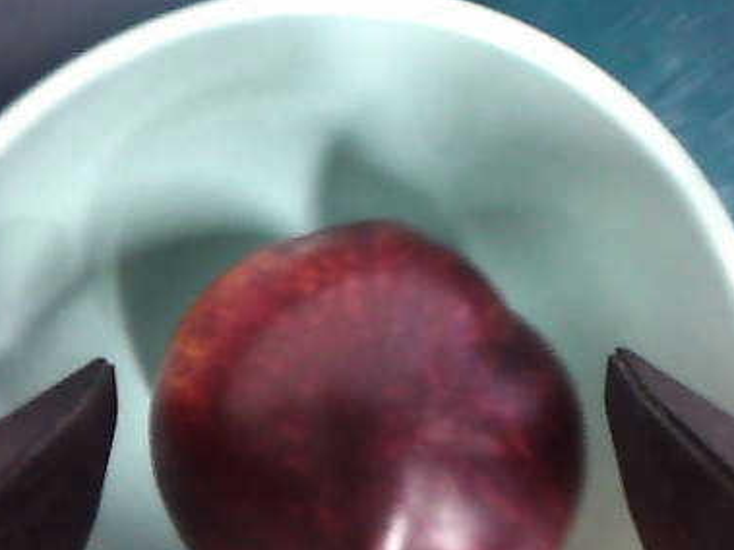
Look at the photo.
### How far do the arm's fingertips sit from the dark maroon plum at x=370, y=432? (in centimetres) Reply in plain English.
1.7 cm from the fingertips.

